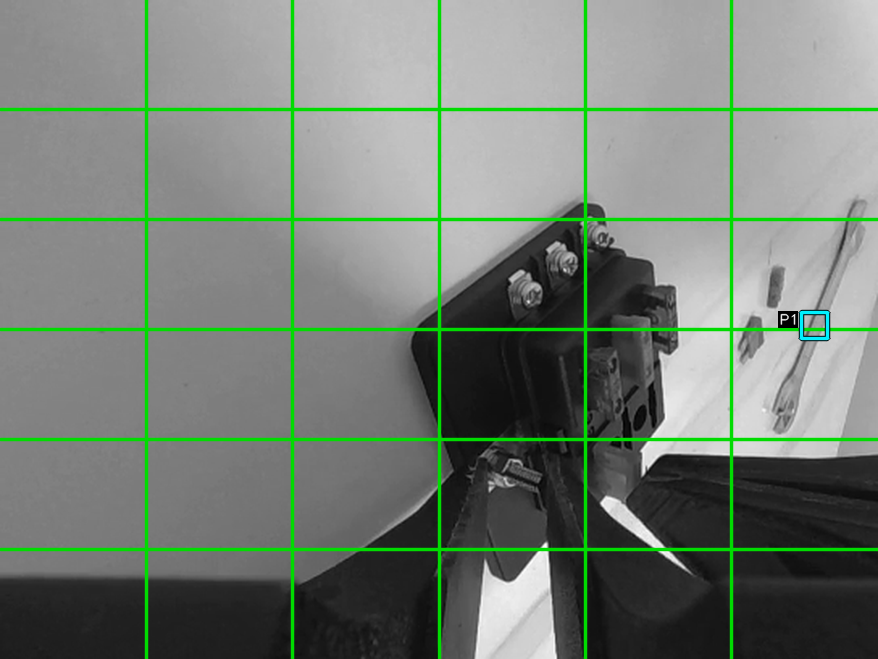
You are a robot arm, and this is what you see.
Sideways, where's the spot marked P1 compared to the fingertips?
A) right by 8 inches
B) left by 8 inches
A
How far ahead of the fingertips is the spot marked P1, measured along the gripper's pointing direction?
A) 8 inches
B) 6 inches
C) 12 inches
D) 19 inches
A
